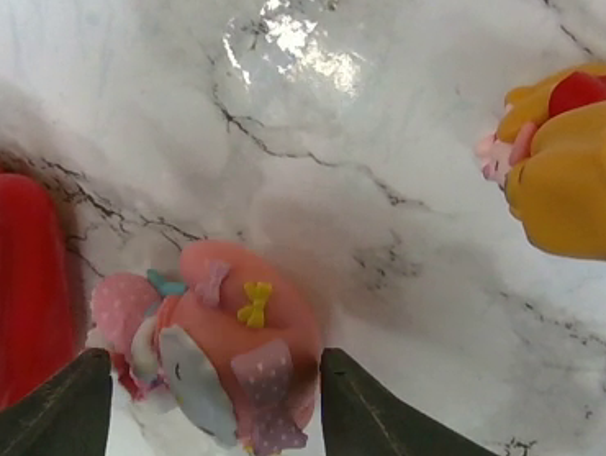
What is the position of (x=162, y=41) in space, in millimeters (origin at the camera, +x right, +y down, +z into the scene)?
(-34, -44, 155)

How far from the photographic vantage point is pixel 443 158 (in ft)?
0.469

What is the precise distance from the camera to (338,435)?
0.384 feet

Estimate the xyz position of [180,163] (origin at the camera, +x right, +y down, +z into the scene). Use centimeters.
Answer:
(-3.2, -1.7, 16.6)

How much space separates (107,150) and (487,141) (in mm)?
97

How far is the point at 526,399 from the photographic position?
0.158 m

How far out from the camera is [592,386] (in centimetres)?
15.1

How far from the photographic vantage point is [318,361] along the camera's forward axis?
15.2cm

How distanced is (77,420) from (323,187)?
77mm

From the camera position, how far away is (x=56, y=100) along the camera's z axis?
6.76 inches

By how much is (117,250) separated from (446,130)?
0.099 meters

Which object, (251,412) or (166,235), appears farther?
(166,235)

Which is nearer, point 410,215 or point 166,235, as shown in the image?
point 410,215

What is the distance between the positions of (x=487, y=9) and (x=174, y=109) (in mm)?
75

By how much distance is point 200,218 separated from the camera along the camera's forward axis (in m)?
0.170

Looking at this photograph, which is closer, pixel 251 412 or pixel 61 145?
pixel 251 412

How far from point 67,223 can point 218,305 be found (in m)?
0.070

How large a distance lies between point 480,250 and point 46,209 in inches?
4.38

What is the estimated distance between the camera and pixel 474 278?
151mm

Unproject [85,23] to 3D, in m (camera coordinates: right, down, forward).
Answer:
(-0.054, -0.051, 0.160)

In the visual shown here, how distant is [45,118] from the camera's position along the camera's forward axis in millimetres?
175
